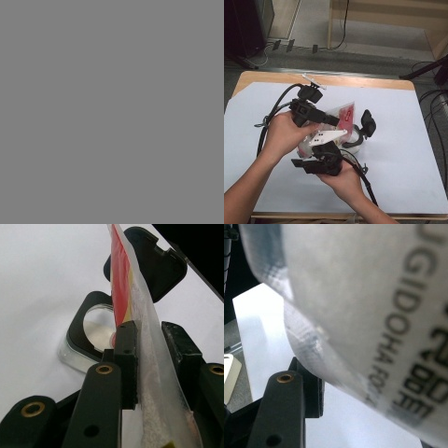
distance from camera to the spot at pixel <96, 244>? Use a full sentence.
The spot at pixel <96, 244> is at a depth of 36.0 centimetres.

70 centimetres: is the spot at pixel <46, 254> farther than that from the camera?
no

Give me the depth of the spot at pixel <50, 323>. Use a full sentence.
In this image, the depth of the spot at pixel <50, 323> is roughly 28.6 centimetres.

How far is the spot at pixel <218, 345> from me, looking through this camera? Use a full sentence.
The spot at pixel <218, 345> appears at a camera distance of 39.3 centimetres.

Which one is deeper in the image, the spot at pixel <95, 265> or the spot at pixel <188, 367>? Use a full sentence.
Of the two, the spot at pixel <188, 367> and the spot at pixel <95, 265>, the farther is the spot at pixel <95, 265>.

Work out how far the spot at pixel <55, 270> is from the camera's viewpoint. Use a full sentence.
The spot at pixel <55, 270> lies at roughly 31.5 centimetres from the camera.

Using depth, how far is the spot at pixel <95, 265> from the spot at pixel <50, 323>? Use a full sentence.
The actual distance between the spot at pixel <95, 265> and the spot at pixel <50, 323> is close to 13.1 centimetres.

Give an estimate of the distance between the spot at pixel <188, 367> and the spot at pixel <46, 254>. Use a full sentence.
Taking depth into account, the spot at pixel <188, 367> and the spot at pixel <46, 254> are 30.6 centimetres apart.

